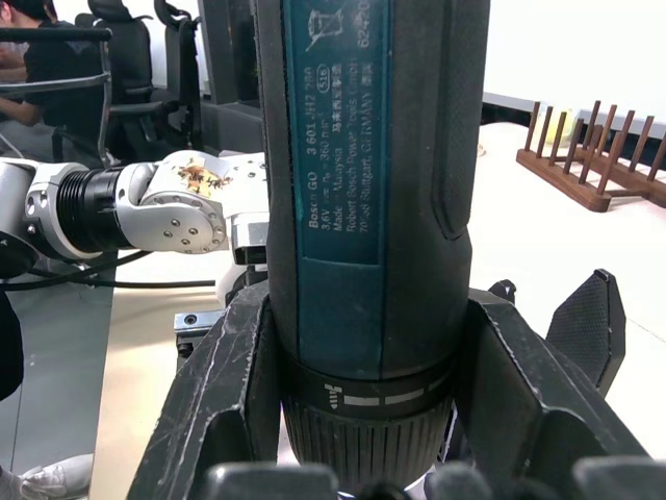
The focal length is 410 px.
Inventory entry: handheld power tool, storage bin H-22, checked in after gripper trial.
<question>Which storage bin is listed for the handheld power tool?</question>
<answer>Bin H-22</answer>
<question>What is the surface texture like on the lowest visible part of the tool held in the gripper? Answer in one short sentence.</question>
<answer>It has narrow vertical ridges running around it.</answer>
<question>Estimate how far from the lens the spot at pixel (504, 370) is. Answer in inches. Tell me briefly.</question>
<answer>Roughly 2.5 in from the viewpoint.</answer>
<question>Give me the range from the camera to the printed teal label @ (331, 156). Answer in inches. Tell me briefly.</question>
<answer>Close to 2.4 in.</answer>
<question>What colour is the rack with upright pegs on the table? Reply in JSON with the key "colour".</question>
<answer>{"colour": "brown"}</answer>
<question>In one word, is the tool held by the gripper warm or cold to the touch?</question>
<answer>Unknown</answer>
